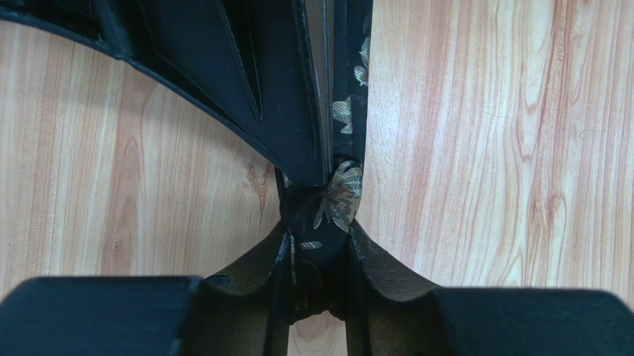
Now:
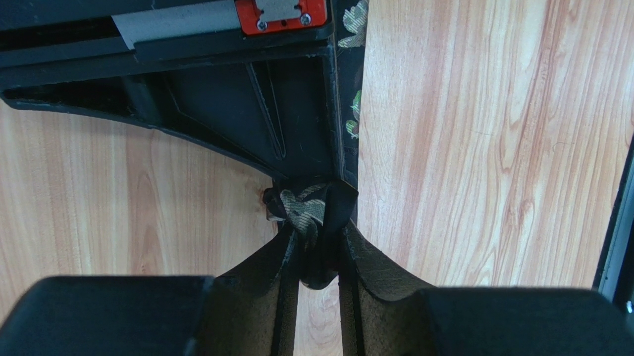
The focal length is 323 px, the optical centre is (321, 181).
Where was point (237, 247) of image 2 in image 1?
[219, 227]
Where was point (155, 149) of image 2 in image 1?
[147, 115]
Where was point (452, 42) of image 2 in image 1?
[456, 20]
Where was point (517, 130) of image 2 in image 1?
[535, 114]
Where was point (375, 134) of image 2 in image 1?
[375, 110]
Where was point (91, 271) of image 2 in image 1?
[61, 243]
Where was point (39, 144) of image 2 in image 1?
[37, 104]
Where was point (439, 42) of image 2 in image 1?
[442, 21]
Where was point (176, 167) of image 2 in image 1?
[165, 134]
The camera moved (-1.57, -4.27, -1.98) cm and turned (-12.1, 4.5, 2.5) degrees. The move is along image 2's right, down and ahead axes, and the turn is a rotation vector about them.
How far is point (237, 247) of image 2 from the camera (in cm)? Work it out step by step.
Same point in image 1: (219, 227)
Lens distortion: small
Without the rotation = (219, 227) rotated by (12.1, -4.5, -2.5) degrees = (192, 164)
Parallax in y = 164 - 247 = -83 px
Pixels from centre = 164 - 181 = -17 px
Depth = (focal length * move down - pixels from centre * move ahead) / parallax = (323 * (-4.27) - (-17) * (-1.98)) / (-83) = (-1379.21 - 33.66) / (-83) = -1412.87 / (-83) = 17.0 cm
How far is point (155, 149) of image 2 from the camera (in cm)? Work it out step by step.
Same point in image 1: (147, 115)
Lens distortion: small
Without the rotation = (147, 115) rotated by (12.1, -4.5, -2.5) degrees = (94, 44)
Parallax in y = 44 - 149 = -105 px
Pixels from centre = 44 - 181 = -137 px
Depth = (focal length * move down - pixels from centre * move ahead) / parallax = (323 * (-4.27) - (-137) * (-1.98)) / (-105) = (-1379.21 - 271.26) / (-105) = -1650.47 / (-105) = 15.7 cm
